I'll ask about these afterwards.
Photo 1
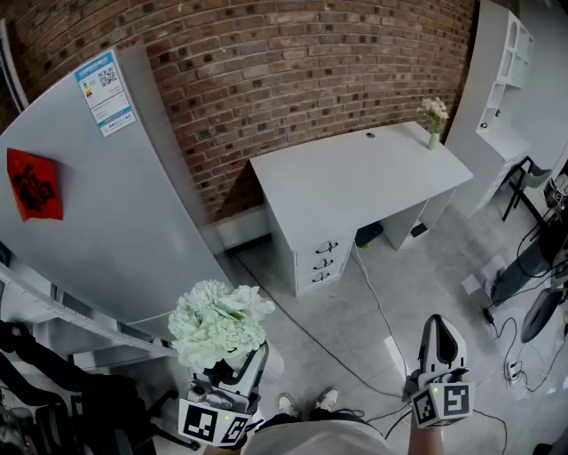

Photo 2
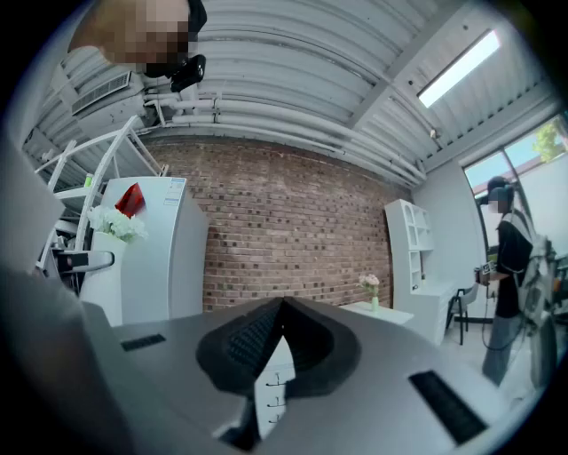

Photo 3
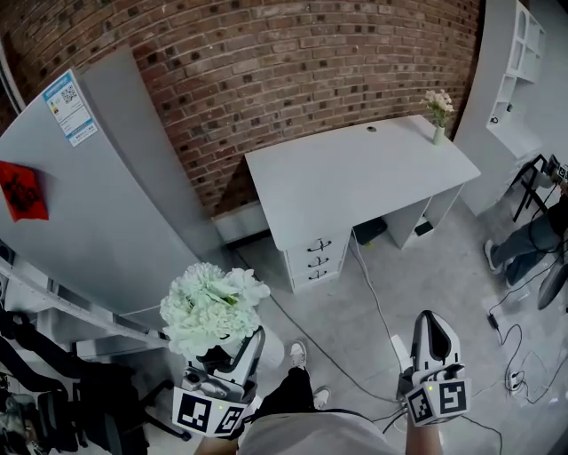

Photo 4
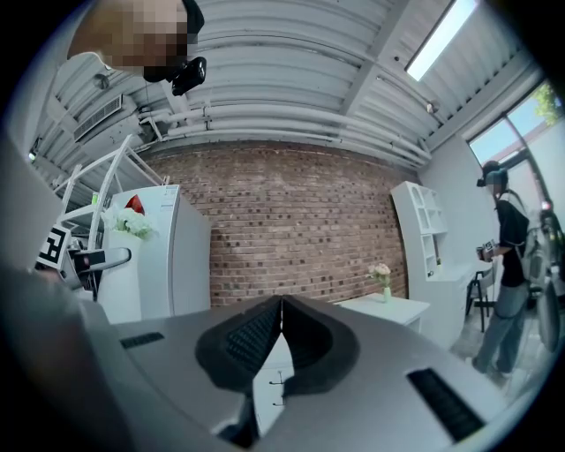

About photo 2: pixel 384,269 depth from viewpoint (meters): 1.45
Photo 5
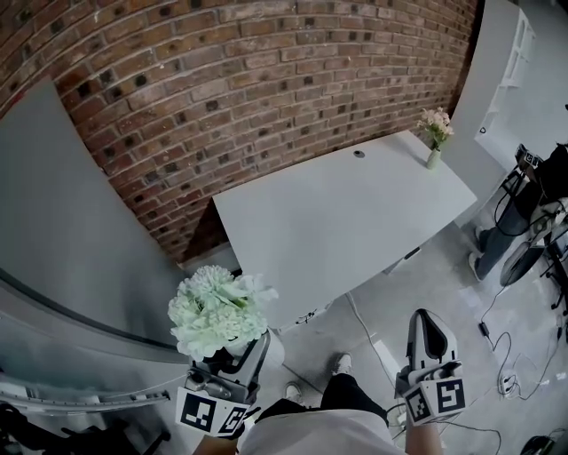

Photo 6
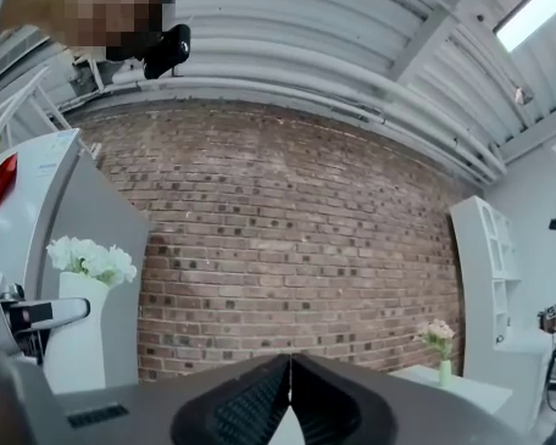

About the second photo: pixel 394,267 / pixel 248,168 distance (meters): 2.09
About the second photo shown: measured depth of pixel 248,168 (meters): 1.28
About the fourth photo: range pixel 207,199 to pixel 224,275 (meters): 0.71
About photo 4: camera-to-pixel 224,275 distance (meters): 1.01
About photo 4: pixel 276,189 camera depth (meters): 1.29
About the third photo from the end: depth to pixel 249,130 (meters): 1.23
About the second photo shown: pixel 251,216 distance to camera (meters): 1.18
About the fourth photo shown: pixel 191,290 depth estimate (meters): 0.62
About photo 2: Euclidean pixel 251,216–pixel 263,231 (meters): 0.17
